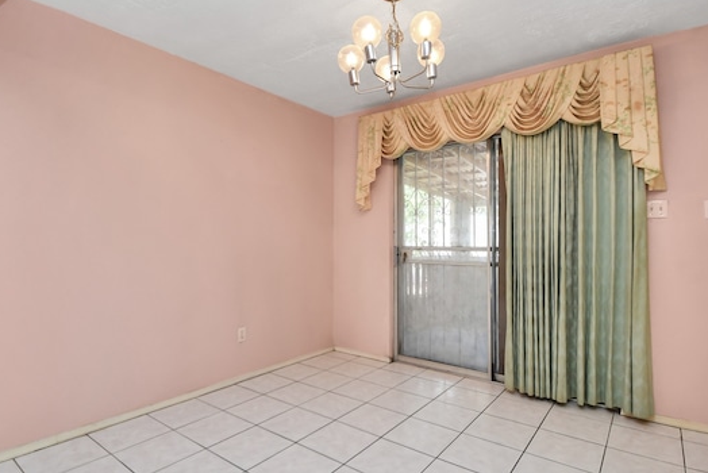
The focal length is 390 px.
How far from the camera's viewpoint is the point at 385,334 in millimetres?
3708

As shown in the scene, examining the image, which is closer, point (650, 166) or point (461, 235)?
point (650, 166)

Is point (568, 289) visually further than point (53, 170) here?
Yes

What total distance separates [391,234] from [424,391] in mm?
1465

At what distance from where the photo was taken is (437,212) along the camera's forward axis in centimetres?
353

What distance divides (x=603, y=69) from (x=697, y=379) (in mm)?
2015

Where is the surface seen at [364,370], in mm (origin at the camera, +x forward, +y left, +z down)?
(3413, -89, 1209)

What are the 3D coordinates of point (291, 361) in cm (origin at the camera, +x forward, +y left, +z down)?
(357, 59, 118)

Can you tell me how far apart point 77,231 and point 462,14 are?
8.45 feet

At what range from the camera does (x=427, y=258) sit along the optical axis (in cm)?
358

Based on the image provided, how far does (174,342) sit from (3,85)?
1774 mm

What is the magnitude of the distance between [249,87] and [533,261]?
2646mm

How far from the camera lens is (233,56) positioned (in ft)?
9.14

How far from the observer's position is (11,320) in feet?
6.62

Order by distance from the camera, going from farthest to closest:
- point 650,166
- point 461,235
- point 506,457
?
point 461,235 → point 650,166 → point 506,457

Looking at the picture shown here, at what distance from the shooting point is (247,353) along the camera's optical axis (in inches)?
126

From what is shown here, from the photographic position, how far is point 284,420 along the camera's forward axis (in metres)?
2.43

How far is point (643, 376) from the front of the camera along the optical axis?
94.6 inches

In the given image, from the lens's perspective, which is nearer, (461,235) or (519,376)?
(519,376)

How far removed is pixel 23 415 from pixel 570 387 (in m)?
3.37

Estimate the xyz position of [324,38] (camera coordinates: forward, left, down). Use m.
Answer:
(2.53, 0.19, -1.26)

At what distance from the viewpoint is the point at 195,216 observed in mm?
2860

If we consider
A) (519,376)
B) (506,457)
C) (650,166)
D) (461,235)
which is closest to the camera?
(506,457)
